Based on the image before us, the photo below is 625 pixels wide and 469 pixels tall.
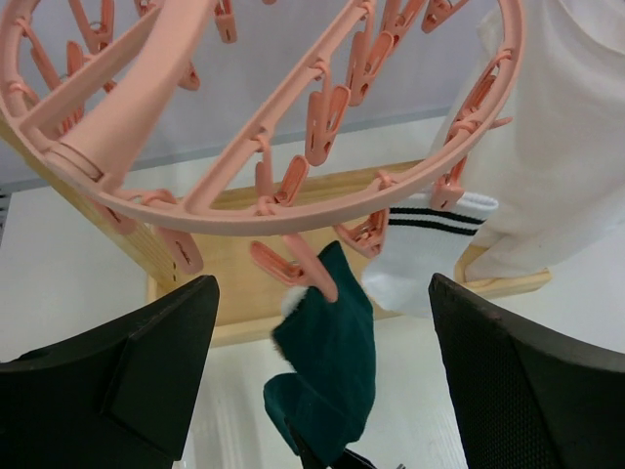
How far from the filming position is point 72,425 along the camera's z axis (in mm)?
68

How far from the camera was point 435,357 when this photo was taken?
1.755 ft

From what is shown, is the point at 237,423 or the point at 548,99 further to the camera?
the point at 237,423

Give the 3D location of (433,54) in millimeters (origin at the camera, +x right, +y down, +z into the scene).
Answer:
(198, -310, 650)

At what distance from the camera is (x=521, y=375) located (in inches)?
3.02

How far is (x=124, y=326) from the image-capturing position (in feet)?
0.311

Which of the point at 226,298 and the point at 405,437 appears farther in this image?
the point at 226,298

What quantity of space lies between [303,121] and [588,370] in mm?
713

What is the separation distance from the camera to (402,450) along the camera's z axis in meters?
0.483

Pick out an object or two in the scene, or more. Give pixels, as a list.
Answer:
- dark teal sock [331, 341]
- hanger [226, 221]

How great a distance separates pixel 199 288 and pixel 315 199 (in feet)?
1.751

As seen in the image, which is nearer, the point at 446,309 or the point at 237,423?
the point at 446,309

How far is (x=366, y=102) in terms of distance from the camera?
2.351 feet

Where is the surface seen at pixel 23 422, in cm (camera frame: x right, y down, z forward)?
(-4.6, 2.9, 5.9)

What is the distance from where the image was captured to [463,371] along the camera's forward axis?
11.1 cm

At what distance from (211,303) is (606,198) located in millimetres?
390

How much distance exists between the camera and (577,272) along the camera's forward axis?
586 mm

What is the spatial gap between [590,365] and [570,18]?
1.231ft
